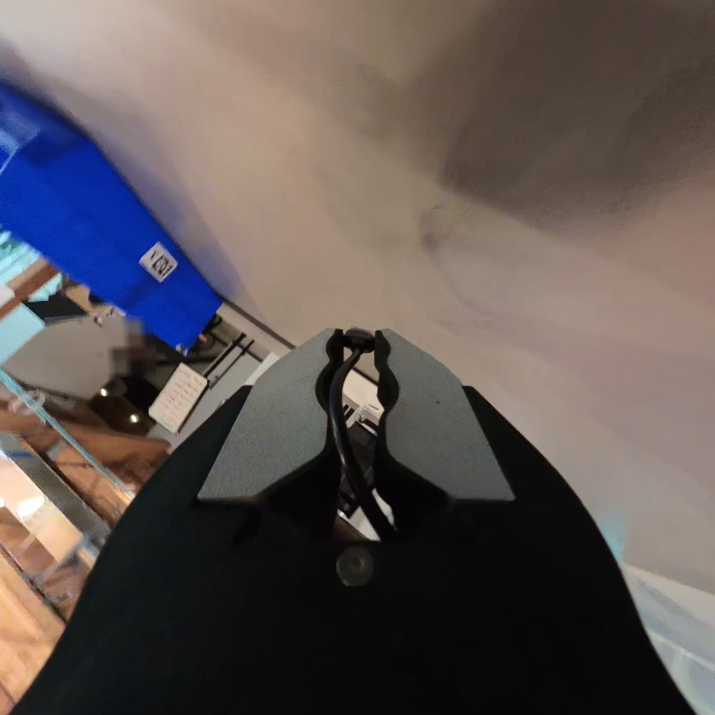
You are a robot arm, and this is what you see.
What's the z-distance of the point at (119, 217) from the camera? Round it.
I'd say 31 centimeters.
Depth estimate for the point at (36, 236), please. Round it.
26 centimeters or so.
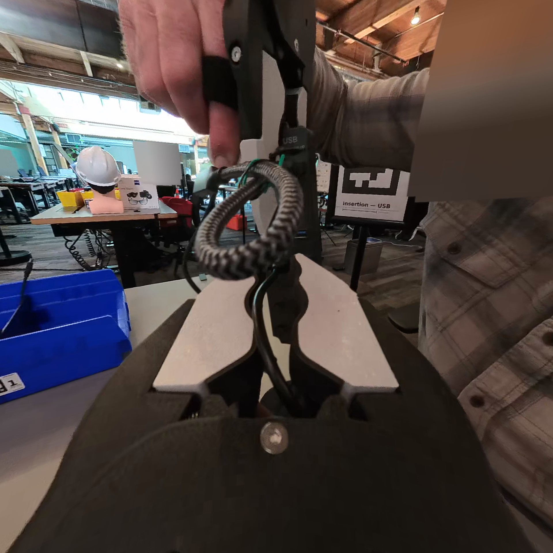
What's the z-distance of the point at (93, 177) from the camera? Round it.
I'd say 134 centimeters.
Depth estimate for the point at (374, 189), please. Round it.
66 centimeters or so.
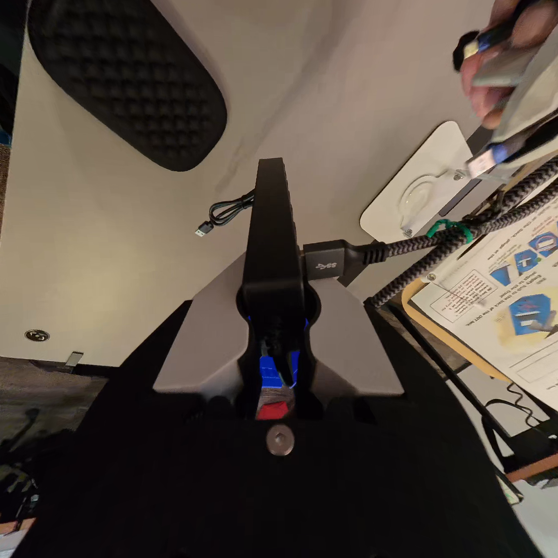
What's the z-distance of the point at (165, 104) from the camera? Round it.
I'd say 28 centimeters.
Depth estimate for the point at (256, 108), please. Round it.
32 centimeters or so.
